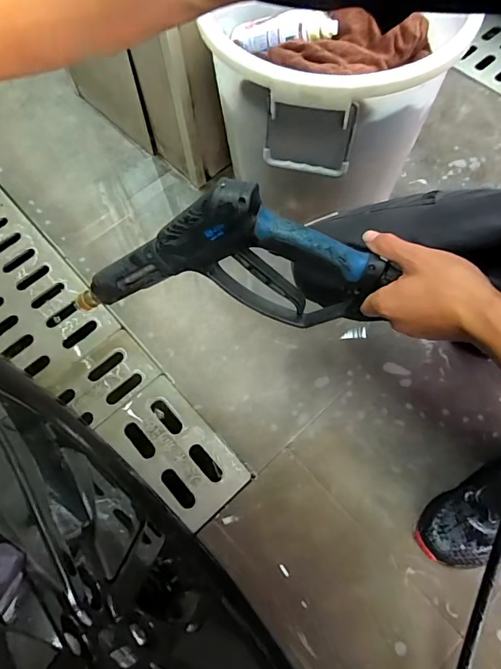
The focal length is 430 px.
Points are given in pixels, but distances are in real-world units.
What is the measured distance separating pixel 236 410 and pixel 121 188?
2.015 ft

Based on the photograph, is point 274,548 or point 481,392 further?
point 481,392

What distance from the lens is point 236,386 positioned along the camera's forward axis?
0.803 m

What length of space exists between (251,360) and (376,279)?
44.9cm

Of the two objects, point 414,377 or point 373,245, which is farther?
point 414,377

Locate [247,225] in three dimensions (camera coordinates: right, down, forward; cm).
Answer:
(-0.3, -9.8, 39.1)

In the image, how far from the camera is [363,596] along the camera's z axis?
2.155ft

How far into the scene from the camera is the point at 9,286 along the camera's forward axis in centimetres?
91.1

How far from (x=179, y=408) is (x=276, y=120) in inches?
19.63

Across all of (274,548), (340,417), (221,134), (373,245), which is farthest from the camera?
(221,134)

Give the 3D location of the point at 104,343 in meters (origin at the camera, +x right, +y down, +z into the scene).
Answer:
(-0.286, 0.018, 0.849)

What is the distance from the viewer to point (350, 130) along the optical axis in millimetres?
586

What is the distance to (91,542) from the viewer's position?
405 mm

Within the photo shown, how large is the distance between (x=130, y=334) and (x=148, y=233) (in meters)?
0.258

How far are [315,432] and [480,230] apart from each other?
411 mm

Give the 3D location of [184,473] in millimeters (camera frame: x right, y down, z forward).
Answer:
(-112, 238, 742)

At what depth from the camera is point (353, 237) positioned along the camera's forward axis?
54.5cm

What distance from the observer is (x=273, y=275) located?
0.442m

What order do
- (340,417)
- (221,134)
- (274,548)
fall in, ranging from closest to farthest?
(274,548), (340,417), (221,134)

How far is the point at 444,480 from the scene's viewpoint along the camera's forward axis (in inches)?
28.09

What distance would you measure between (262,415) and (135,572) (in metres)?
0.375

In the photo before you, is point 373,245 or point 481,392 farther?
point 481,392

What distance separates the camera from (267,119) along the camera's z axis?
0.602 m
